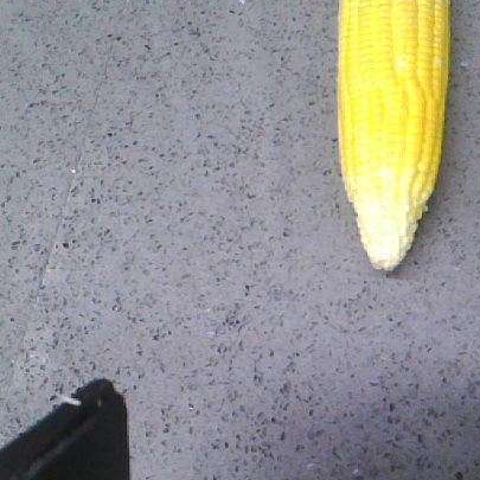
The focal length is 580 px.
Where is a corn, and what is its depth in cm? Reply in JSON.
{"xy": [394, 37], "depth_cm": 24.6}
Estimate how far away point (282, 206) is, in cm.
26.4
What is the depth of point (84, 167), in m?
0.276
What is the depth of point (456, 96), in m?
0.291
